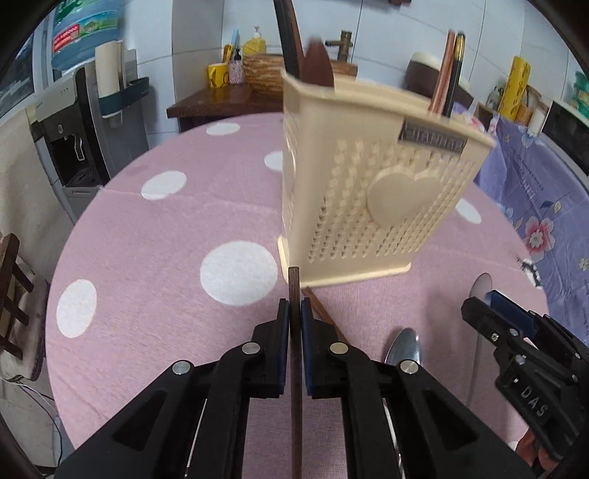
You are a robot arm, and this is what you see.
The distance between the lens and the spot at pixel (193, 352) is 14.5 centimeters.
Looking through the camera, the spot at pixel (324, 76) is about 7.6 centimeters away.
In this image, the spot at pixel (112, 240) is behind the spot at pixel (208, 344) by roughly 4.9 centimeters.
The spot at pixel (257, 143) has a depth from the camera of 35.6 centimeters.
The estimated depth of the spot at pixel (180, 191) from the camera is 26.1 centimeters.
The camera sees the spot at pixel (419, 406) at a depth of 4.3 centimeters.
